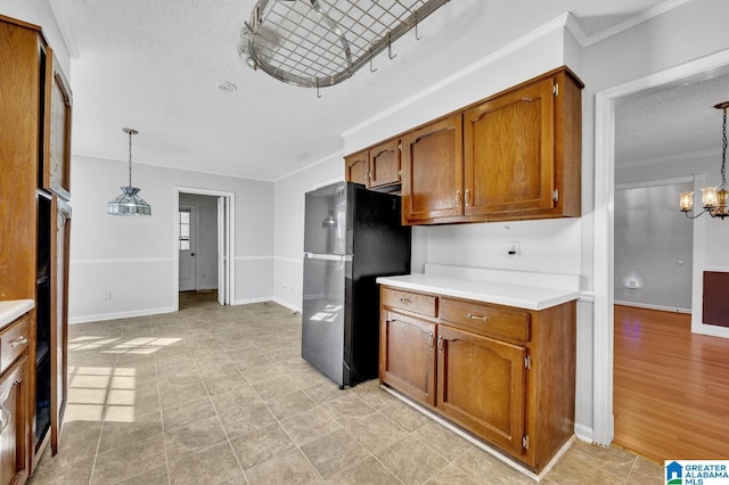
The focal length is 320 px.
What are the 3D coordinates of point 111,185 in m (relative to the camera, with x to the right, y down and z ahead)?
(-3.79, -0.86, 4.73)

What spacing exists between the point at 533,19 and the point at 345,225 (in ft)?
5.71

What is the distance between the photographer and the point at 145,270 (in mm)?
5012

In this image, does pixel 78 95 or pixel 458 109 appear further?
pixel 78 95

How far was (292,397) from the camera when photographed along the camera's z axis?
7.98 ft

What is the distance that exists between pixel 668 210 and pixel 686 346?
3110 millimetres

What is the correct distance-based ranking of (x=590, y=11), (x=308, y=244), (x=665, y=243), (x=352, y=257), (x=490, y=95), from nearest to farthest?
(x=590, y=11), (x=490, y=95), (x=352, y=257), (x=308, y=244), (x=665, y=243)

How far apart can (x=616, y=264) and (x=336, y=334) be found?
6.32 m

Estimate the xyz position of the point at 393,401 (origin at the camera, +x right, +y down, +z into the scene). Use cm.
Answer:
(22, 119, 237)

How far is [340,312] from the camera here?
261 centimetres

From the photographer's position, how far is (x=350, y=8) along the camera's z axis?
1617 mm

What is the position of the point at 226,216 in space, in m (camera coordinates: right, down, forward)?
(-2.56, -0.47, 5.86)

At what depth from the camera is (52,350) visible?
1.60 meters

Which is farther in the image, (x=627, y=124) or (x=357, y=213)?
(x=627, y=124)

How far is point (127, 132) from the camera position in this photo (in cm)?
358

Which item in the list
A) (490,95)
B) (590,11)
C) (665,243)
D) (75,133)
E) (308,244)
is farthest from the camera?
(665,243)

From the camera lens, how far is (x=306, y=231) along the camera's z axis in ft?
10.2

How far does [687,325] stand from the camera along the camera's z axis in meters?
4.60

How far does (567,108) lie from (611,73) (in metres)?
0.37

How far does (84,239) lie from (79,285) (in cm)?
66

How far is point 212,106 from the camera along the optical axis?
288cm

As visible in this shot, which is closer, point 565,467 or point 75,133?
point 565,467

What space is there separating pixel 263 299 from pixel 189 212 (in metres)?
3.31
